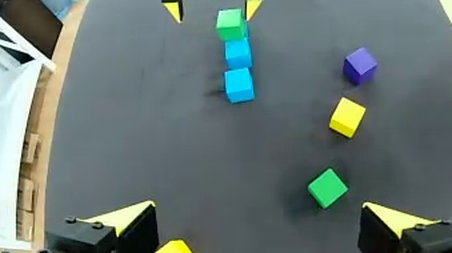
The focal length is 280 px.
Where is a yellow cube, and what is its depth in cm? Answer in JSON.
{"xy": [348, 112], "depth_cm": 30.5}
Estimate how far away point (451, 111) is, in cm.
31.1
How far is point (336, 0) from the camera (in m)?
0.41
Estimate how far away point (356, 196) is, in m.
0.29
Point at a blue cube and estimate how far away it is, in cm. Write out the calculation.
Location: (239, 81)
Endpoints: (235, 69), (242, 102)
Apparent size = sqrt((242 - 235)^2 + (102 - 69)^2) = 34 px
True size ≈ 4.1 cm
Distance from the camera = focal length * true size / apparent size = 280 * 4.1 / 34 = 33.8 cm
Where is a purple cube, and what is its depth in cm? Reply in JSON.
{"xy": [360, 65], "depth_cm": 32.5}
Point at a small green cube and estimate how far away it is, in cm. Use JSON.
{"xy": [328, 185], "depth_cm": 27.8}
